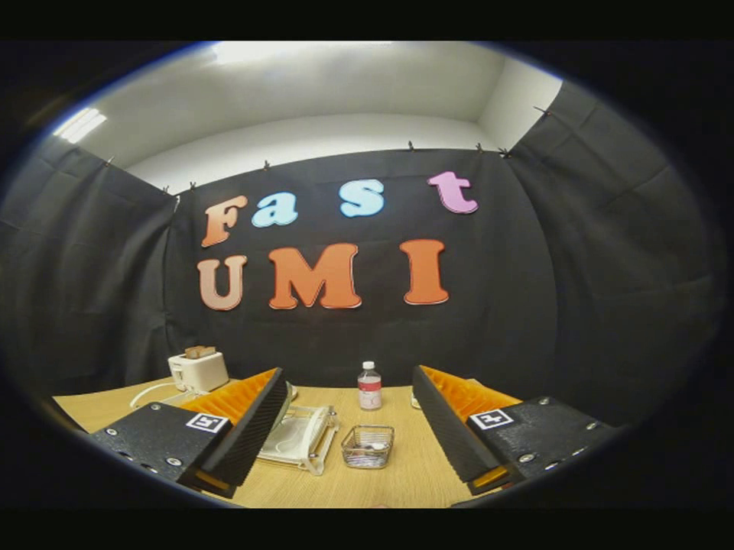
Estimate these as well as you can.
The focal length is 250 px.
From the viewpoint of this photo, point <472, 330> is 0.819 metres away.
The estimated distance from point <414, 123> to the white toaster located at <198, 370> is 2.003 metres.
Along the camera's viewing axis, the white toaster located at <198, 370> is 0.578 metres out.
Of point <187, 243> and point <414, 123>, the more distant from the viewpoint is point <414, 123>.
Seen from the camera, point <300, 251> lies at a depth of 0.910 metres.
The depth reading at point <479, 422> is 0.069 metres.
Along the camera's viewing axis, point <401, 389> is 0.745 metres out.
